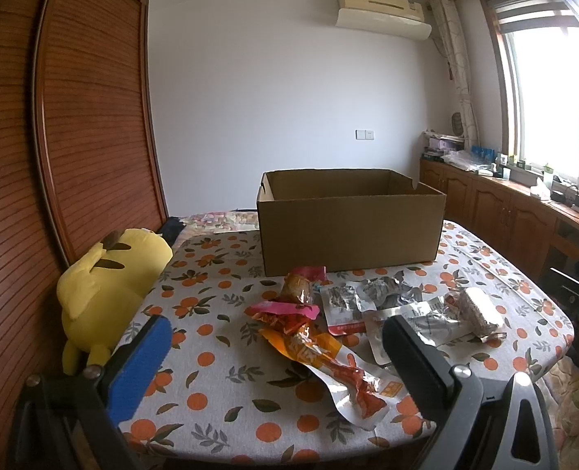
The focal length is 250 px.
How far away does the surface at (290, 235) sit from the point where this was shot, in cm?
About 36.1cm.
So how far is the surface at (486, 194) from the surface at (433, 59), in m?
About 1.505m.
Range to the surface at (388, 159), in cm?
About 214.7cm.
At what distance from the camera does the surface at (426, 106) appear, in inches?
About 76.2in.
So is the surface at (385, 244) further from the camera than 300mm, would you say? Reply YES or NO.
YES.
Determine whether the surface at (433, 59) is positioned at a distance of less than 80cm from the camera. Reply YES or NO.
NO.
